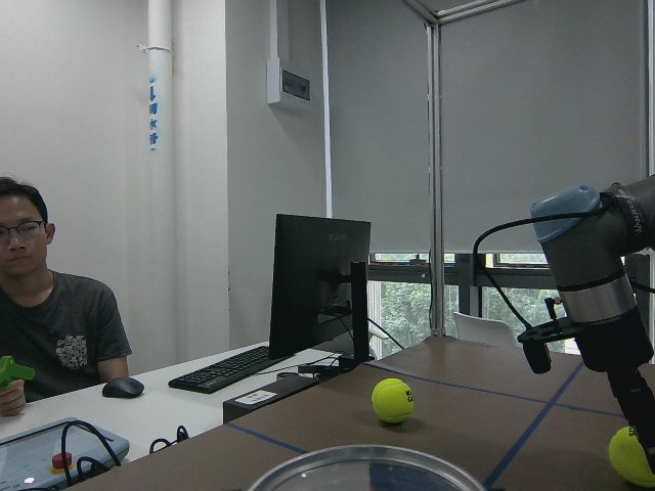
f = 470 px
which farther the surface at (191, 270) or the surface at (610, 266): the surface at (191, 270)
